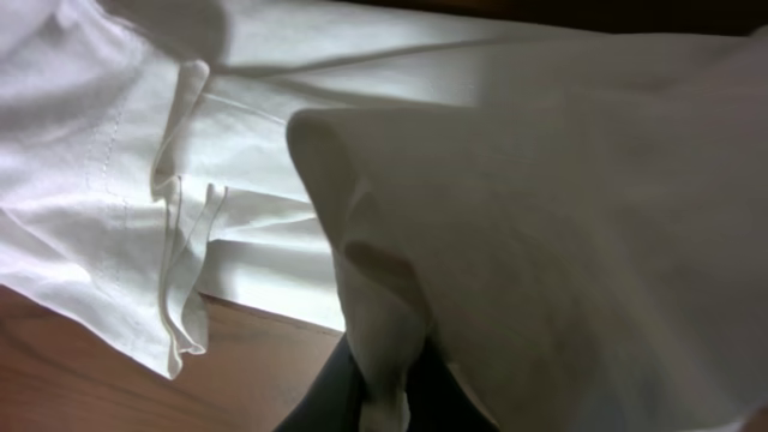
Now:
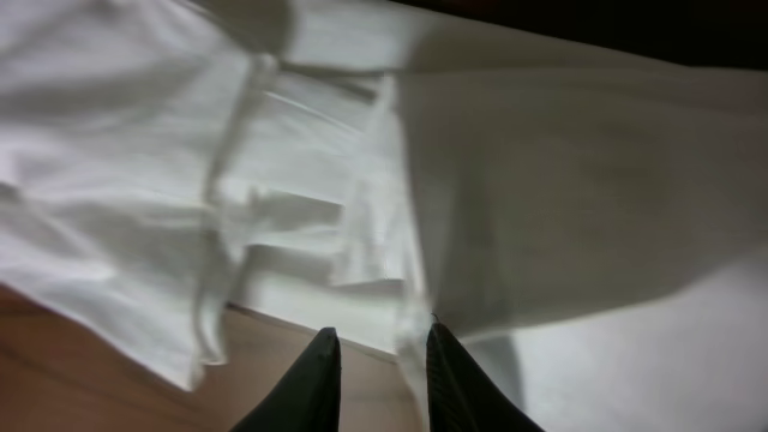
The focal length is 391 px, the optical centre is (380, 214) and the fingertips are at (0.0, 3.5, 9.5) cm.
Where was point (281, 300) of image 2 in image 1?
[252, 290]
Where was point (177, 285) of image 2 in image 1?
[142, 280]
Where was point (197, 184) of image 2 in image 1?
[145, 185]
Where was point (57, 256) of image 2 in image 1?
[45, 260]
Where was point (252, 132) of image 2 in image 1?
[194, 132]
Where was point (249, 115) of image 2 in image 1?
[189, 117]
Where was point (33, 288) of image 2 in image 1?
[31, 291]
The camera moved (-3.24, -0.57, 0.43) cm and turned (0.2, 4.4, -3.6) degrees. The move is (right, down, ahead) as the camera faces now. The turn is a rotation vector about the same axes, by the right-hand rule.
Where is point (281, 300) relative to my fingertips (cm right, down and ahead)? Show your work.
In image 1: (252, 290)
Lens distortion: small
Corrected for the turn = (252, 290) rotated by (-0.2, -4.4, 3.6) degrees = (213, 284)
Shift in x = 213 − 281 = -68 px
Pixels from centre = 213 − 380 = -167 px
Depth = (focal length × move right − pixels from centre × move ahead) ÷ shift = (391 × (-3.24) − (-167) × 0.43) ÷ (-68) = (-1266.84 − (-71.81)) ÷ (-68) = -1195.03 ÷ (-68) = 17.6 cm
Right of the camera = (x − centre x) × depth ÷ focal length = (281 − 380) × 17.6 ÷ 391 = -4.5 cm
Down from the camera = (y − centre y) × depth ÷ focal length = (300 − 214) × 17.6 ÷ 391 = 3.9 cm
From the fingertips = (right, down, depth) − fingertips = (-4.5, 3.9, 17.6) − (0.0, 3.5, 9.5) = (-4.5, 0.4, 8.1) cm
Between the fingers? no
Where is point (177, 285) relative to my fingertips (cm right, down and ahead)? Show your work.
In image 1: (142, 280)
Lens distortion: small
Corrected for the turn = (142, 280) rotated by (-0.2, -4.4, 3.6) degrees = (95, 268)
Shift in x = 95 − 177 = -82 px
Pixels from centre = 95 − 380 = -285 px
Depth = (focal length × move right − pixels from centre × move ahead) ÷ shift = (391 × (-3.24) − (-285) × 0.43) ÷ (-82) = (-1266.84 − (-122.55)) ÷ (-82) = -1144.29 ÷ (-82) = 14.0 cm
Right of the camera = (x − centre x) × depth ÷ focal length = (177 − 380) × 14.0 ÷ 391 = -7.3 cm
Down from the camera = (y − centre y) × depth ÷ focal length = (285 − 214) × 14.0 ÷ 391 = 2.5 cm
From the fingertips = (right, down, depth) − fingertips = (-7.3, 2.5, 14.0) − (0.0, 3.5, 9.5) = (-7.3, -1.0, 4.5) cm
Between the fingers? no
